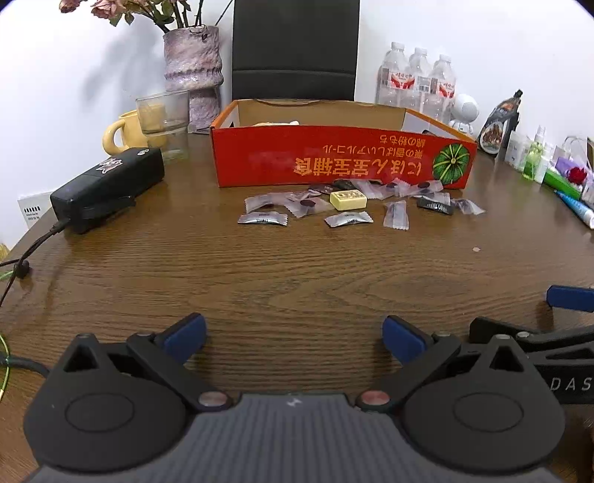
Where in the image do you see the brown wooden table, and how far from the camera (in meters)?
(297,271), 0.196 meters

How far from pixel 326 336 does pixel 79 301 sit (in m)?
0.182

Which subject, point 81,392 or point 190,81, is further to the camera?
point 190,81

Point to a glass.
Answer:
(163, 117)

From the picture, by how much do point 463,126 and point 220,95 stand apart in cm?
63.1

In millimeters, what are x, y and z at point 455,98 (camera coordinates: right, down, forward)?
(417, -396, 556)

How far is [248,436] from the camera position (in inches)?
1.83

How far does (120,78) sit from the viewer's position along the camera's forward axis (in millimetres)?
527

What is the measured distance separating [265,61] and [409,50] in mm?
369

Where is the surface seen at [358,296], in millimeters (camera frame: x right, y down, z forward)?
(42, 30, 178)

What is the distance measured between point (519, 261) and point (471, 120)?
56.6 cm

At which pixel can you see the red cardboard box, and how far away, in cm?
(342, 160), 29.2 cm

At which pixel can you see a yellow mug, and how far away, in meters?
(124, 132), 0.408 meters

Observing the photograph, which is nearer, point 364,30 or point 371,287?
point 371,287

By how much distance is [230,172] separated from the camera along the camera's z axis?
0.953 ft

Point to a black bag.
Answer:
(295, 50)

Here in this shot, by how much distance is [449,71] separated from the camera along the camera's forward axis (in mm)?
521

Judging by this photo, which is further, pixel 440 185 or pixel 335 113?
pixel 335 113

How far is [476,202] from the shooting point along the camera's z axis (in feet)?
0.997

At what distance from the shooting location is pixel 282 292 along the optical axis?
18.1 cm

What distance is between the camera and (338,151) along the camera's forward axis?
285mm

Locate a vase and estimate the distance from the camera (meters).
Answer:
(193, 71), 0.452 meters

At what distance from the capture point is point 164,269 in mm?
194
